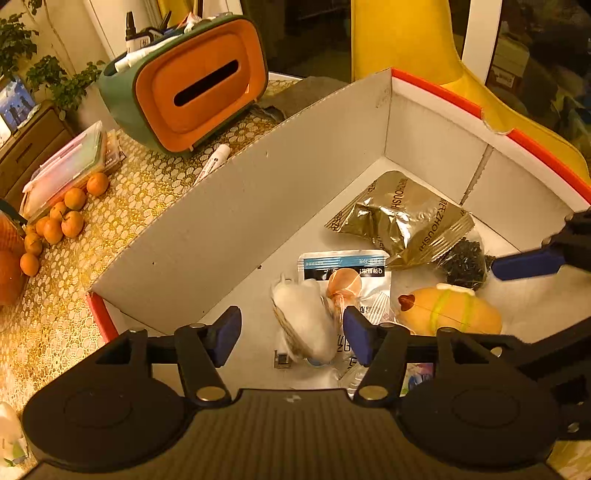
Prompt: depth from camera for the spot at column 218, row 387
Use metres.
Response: Its depth is about 0.064 metres.

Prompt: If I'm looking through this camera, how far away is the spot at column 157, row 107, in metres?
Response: 0.245 metres from the camera.

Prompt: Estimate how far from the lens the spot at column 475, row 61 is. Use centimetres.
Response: Looks like 57.5 centimetres.

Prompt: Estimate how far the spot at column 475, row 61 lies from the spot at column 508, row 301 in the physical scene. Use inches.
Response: Roughly 32.6 inches in a straight line.

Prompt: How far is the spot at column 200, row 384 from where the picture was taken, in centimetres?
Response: Close to 6.3 centimetres.

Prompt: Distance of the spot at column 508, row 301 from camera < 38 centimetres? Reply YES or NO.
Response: YES.

